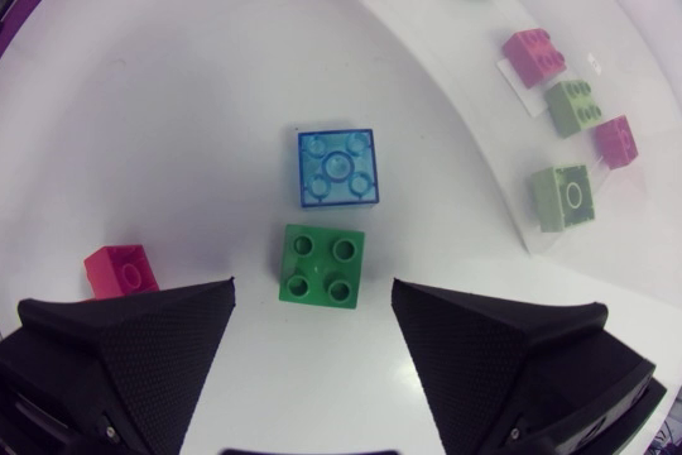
Give your best guess for how wide the translucent blue brick at (336, 166) is. I need it in cm. No need to be exact. Tell me briefly.
The true width of the translucent blue brick at (336, 166) is 3 cm.
How broad is the dark green brick at (323, 266)? I need it in cm. No need to be exact. Tell me briefly.
To fit around the dark green brick at (323, 266), the fingers should spread 3 cm.
distance camera the pink brick at (534, 56)
I need it in cm. No need to be exact. Tell me briefly.
The pink brick at (534, 56) has a depth from the camera of 11 cm.
distance from the pink brick at (534, 56) to the dark green brick at (323, 266)? I need it in cm. No need to be exact. Tell me briefly.
From the pink brick at (534, 56) to the dark green brick at (323, 266) it is 17 cm.
